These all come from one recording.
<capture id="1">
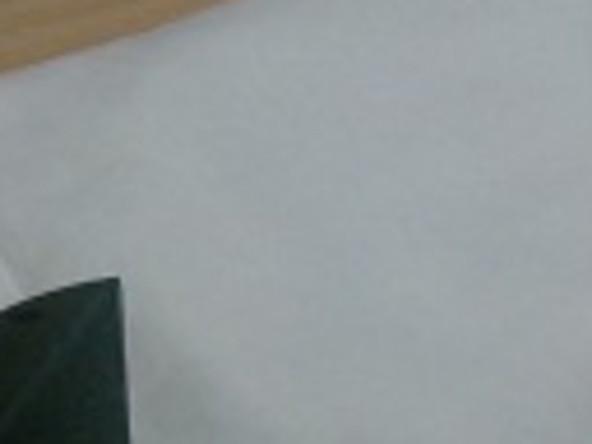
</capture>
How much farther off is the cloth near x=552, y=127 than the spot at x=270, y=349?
5.0 centimeters.
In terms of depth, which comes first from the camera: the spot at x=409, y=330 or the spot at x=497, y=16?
The spot at x=409, y=330.
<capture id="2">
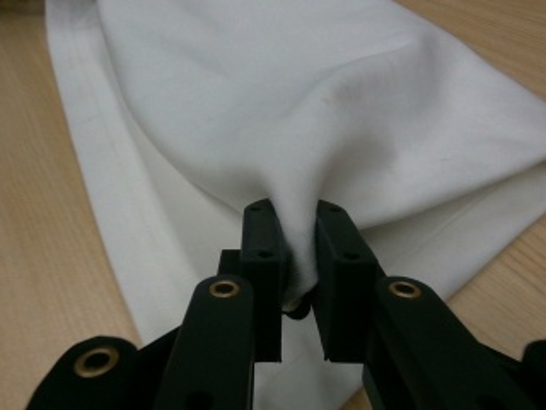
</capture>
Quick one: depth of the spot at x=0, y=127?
20.8 centimeters.
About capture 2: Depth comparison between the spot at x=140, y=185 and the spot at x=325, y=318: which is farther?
The spot at x=140, y=185.
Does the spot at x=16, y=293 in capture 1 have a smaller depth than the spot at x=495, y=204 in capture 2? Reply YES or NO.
NO.
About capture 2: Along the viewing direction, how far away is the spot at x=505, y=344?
11.8 centimeters.
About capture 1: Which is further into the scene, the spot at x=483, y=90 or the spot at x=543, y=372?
The spot at x=483, y=90.
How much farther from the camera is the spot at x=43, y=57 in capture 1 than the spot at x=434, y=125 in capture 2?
7.8 centimeters.
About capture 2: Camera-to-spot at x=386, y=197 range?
12.5 centimeters.
